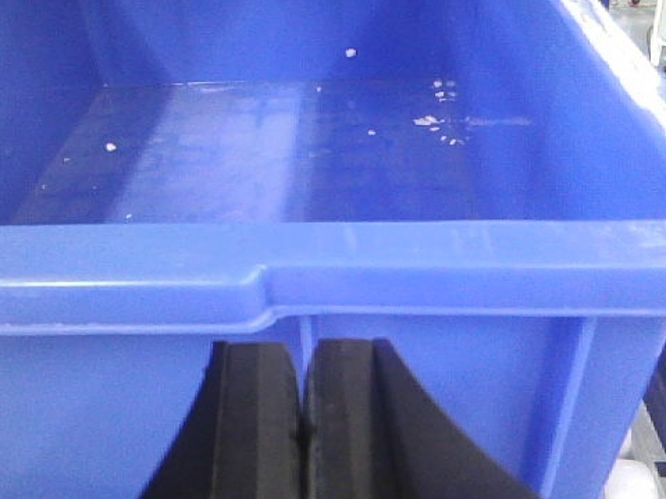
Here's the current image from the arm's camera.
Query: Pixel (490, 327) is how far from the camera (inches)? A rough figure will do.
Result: 7 inches
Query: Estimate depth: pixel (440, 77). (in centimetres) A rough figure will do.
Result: 60 centimetres
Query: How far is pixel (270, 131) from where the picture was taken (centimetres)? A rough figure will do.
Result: 55 centimetres
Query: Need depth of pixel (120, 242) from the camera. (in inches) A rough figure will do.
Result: 6 inches
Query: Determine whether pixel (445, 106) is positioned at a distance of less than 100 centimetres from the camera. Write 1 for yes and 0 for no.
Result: 1
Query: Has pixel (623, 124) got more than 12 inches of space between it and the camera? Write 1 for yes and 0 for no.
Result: 0
